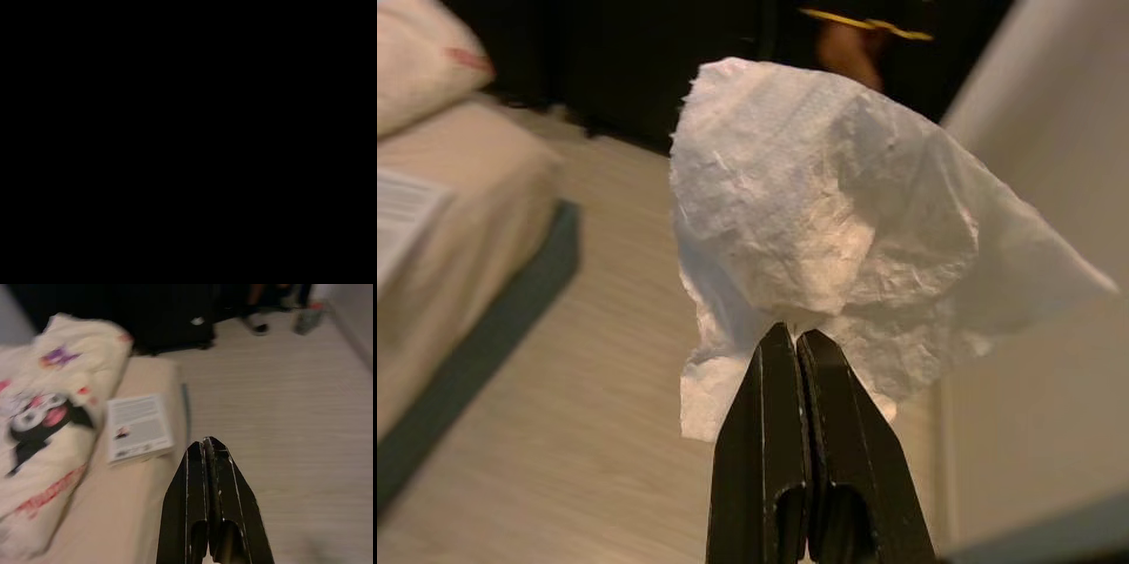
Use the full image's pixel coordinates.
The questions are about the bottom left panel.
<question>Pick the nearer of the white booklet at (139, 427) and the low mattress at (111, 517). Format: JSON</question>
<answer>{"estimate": "low mattress"}</answer>
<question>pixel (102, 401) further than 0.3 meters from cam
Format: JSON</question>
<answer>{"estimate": true}</answer>
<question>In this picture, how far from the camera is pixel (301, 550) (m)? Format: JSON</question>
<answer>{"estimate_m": 0.775}</answer>
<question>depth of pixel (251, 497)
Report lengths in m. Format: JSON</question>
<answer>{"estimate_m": 0.072}</answer>
